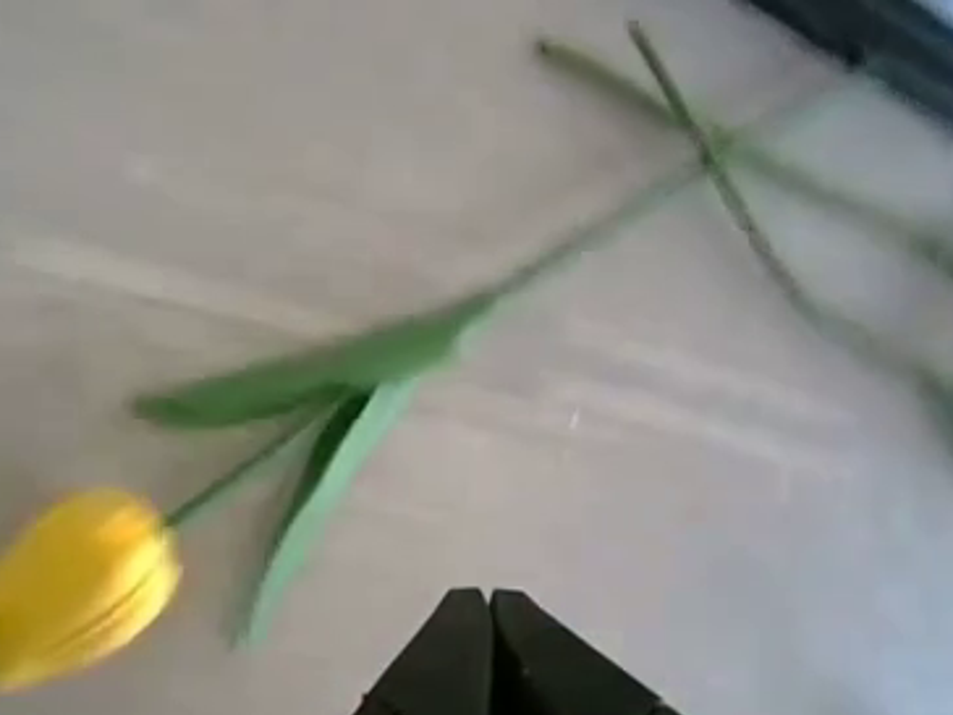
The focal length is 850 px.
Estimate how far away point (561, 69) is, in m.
0.245
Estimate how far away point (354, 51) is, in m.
0.220
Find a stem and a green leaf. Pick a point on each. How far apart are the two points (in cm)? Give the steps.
Stem: at (223, 485), depth: about 21.6 cm
Green leaf: at (333, 370), depth: about 22.6 cm
Difference across the image: about 4.1 cm
Depth difference = 22.6 - 21.6 = 1.0 cm
Straight-line distance = sqrt(difference across the image^2 + depth difference^2) = sqrt(4.1^2 + 1.0^2) = 4.2 cm
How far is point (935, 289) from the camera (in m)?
0.318
